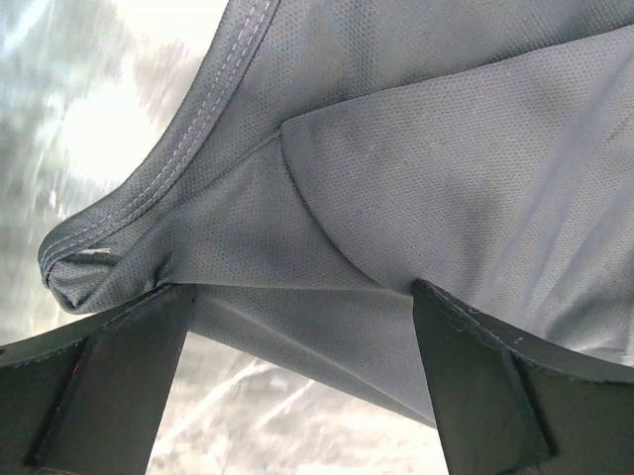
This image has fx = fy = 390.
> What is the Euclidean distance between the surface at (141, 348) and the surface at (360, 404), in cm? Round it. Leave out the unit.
13
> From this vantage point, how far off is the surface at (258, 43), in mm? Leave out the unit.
114
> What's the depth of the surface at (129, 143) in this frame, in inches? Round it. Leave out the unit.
5
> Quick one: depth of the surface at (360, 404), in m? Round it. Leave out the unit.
0.20
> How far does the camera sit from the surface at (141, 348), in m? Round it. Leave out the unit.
0.11
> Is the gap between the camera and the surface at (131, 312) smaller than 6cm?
No
